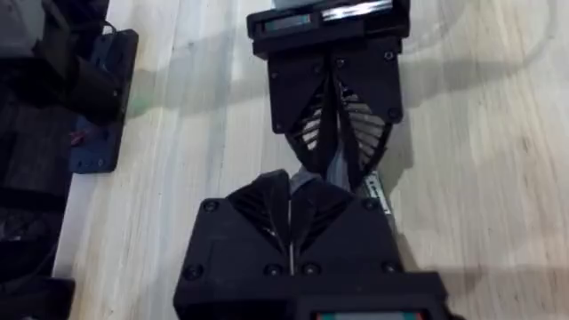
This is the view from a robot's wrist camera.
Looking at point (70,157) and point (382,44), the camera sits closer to point (382,44).
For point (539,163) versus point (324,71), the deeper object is point (539,163).
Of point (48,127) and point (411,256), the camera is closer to point (411,256).
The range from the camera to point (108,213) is 39 cm.
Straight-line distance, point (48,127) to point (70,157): 177 cm.
